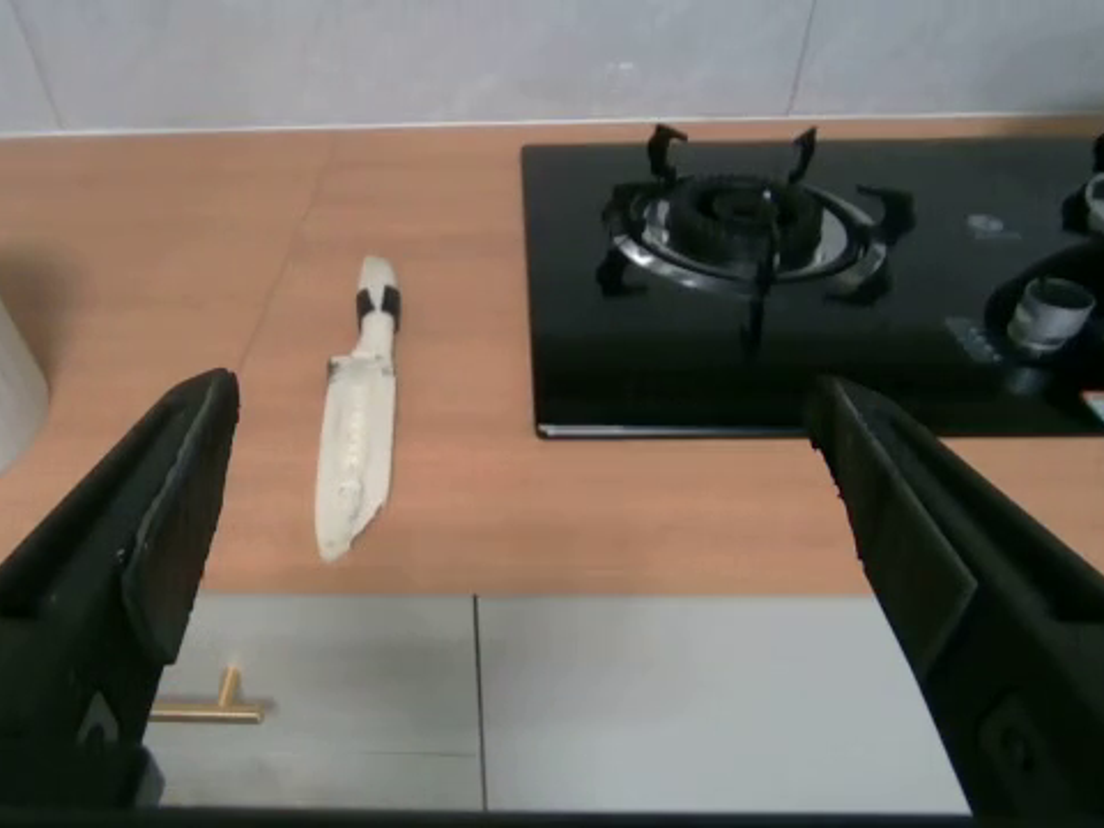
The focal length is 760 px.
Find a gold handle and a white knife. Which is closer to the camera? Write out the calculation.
Gold handle: pixel (192, 709), depth ≈ 46.9 cm
White knife: pixel (355, 456), depth ≈ 39.1 cm
Comparison: 39.1 < 46.9
Answer: white knife
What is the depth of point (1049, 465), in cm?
39.3
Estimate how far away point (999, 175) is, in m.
0.61
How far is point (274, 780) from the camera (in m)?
0.62
